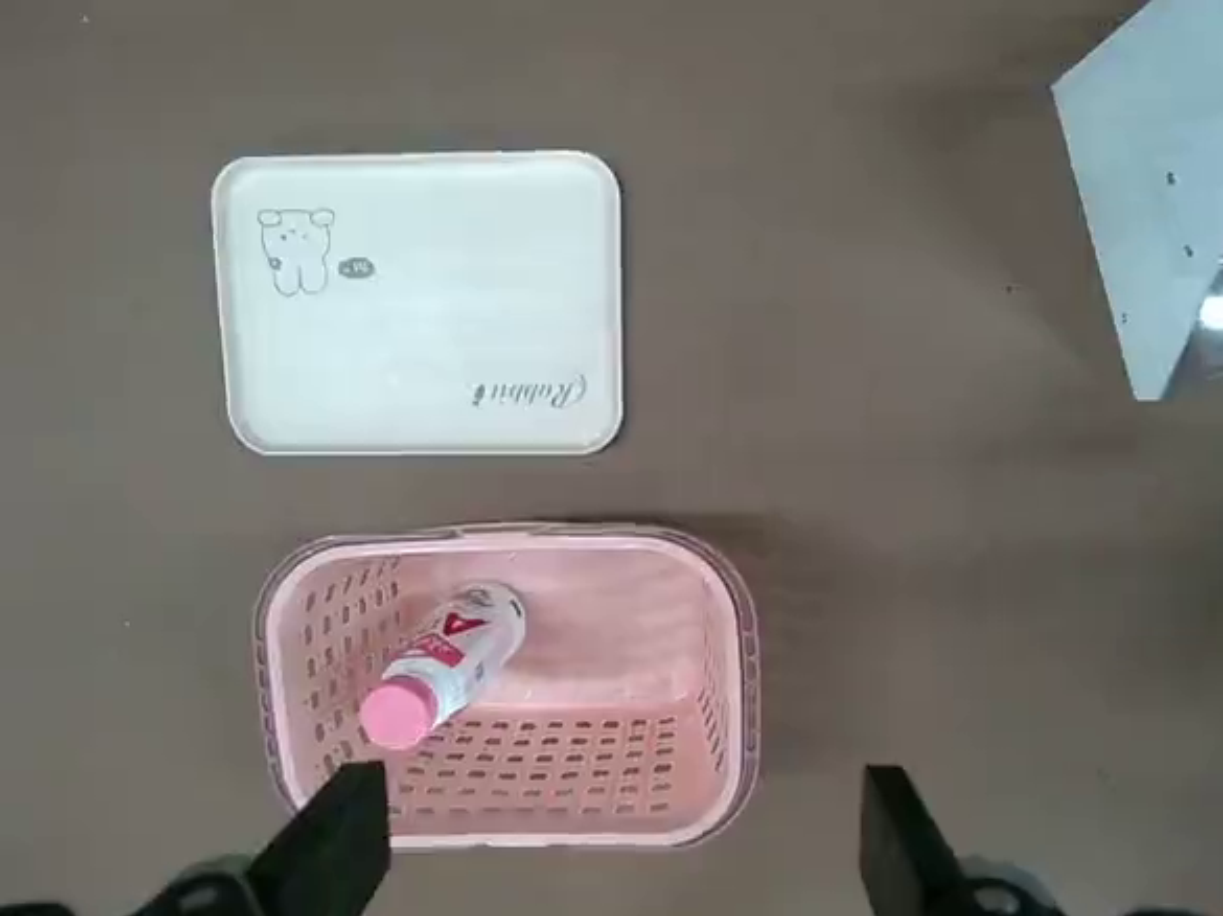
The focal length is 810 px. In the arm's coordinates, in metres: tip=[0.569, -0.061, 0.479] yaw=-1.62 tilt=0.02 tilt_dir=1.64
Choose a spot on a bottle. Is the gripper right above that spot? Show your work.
Bottle: pixel (471, 632)
Where the gripper would land: (687, 498)
Gap right in the picture ≈ -0.141 m
Gap up in the picture ≈ -0.079 m
Picture right, in the arm's axes = (cos(yaw), sin(yaw)) = (cos(-1.62), sin(-1.62)) = (-0.049, -0.999)
Picture up, in the arm's axes = (-sin(yaw), cos(yaw)) = (0.999, -0.049)
Move = gap right · picture right + gap up · picture up = -0.141 · (-0.049, -0.999) + (-0.079) · (0.999, -0.049) = (-0.072, 0.145) m
Target = tip + move = (0.569, -0.061) + (-0.072, 0.145) = (0.497, 0.084) m
Length of the move = √((-0.072)² + 0.145²) = 0.162 m
Lined up (within 0.02 m)? 0.162 ≥ 0.02, so no
